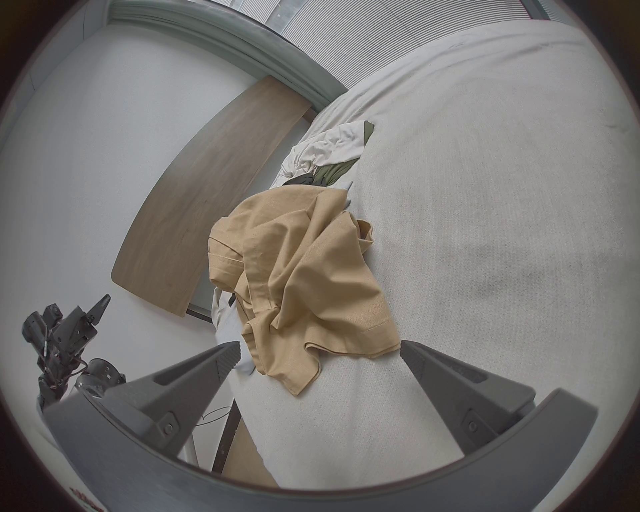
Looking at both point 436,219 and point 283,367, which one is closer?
point 436,219

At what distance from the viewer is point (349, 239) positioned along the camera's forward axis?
0.417ft

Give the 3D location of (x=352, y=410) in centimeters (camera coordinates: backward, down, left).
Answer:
(-11.0, 12.5, -2.7)

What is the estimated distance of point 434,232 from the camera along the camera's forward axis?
0.132 m

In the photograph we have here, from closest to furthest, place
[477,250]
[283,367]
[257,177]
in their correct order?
[477,250] → [283,367] → [257,177]

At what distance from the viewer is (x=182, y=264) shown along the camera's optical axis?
0.626m

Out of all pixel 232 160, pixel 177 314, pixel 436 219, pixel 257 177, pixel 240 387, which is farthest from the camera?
pixel 257 177

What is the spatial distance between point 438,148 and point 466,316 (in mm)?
188

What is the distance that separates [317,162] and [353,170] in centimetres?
12.8

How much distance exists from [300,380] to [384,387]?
8.4cm

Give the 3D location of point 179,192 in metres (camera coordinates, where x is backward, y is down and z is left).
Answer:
(-0.613, -0.284, 0.619)

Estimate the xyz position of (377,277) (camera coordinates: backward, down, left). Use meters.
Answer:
(-0.159, 0.020, -0.056)

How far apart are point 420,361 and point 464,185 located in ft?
0.504

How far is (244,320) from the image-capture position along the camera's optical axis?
0.924 feet

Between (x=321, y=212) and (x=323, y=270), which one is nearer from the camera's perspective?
(x=323, y=270)

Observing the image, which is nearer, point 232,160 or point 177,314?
point 177,314

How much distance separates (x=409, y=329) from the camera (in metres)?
0.115

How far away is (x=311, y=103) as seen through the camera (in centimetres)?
96.8

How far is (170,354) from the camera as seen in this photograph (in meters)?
0.604

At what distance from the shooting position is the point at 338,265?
0.130 metres

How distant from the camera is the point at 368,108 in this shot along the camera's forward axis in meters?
0.373

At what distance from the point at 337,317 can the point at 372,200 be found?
0.152 meters

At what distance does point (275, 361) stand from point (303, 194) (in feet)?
0.712
